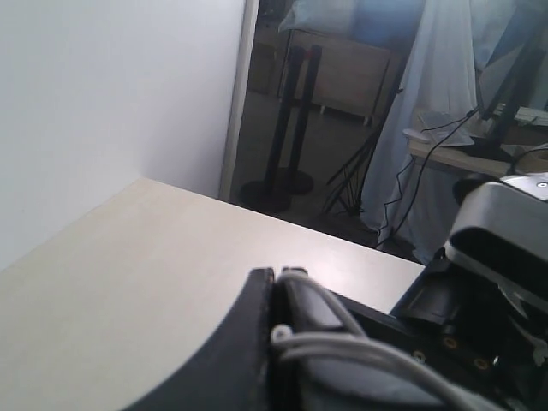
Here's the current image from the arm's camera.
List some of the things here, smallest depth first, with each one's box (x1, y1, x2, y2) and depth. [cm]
- wooden desk: [0, 179, 422, 411]; 60.8 cm
- wooden desk: [408, 140, 509, 177]; 157.6 cm
- white curtain: [361, 0, 477, 263]; 204.7 cm
- black tripod: [323, 59, 407, 216]; 245.7 cm
- black stanchion post: [240, 46, 305, 213]; 248.7 cm
- black stanchion post: [279, 45, 322, 194]; 277.9 cm
- wooden cabinet: [290, 31, 401, 117]; 374.4 cm

